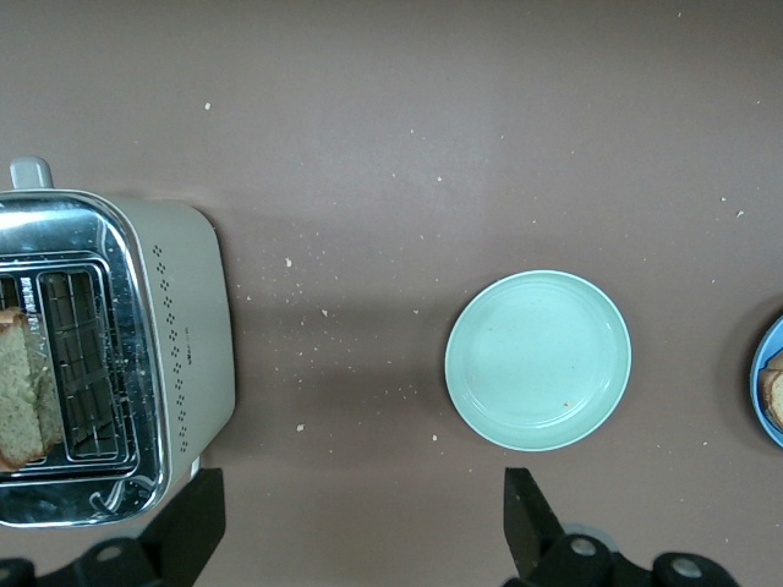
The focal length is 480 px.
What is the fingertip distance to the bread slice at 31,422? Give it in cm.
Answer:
Around 29.5 centimetres.
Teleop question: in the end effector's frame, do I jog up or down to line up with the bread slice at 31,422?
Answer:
Down.
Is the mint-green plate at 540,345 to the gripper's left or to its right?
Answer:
Right.
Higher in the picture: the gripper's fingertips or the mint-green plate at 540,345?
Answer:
The mint-green plate at 540,345.
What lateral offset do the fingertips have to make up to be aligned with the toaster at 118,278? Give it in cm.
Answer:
Left 18.0 centimetres.
